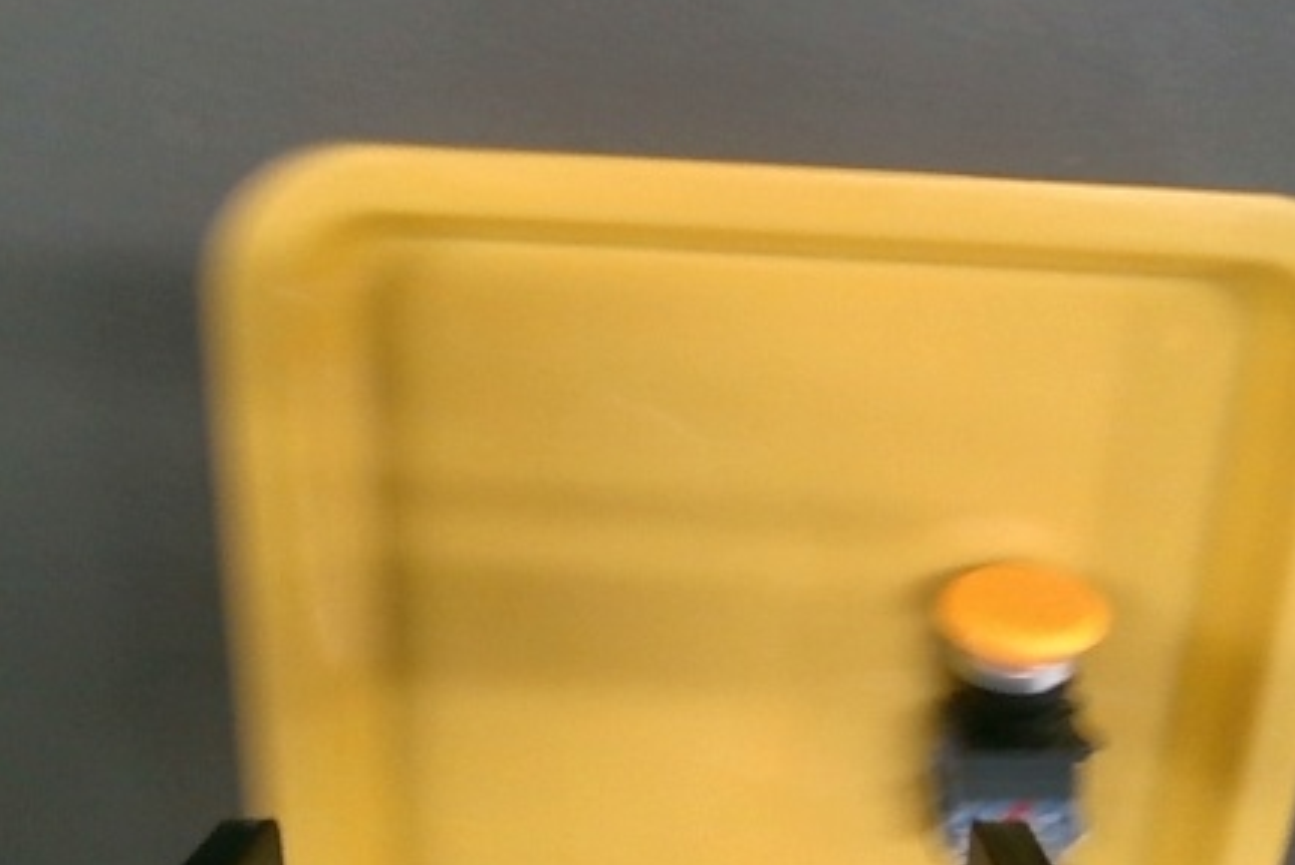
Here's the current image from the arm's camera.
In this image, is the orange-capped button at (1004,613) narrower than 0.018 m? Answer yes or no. No.
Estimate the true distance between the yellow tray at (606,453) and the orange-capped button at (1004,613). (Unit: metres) Approx. 0.107 m.
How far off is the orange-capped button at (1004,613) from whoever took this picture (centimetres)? Approx. 28.6 cm.
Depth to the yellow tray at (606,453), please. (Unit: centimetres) Approx. 30.2 cm.
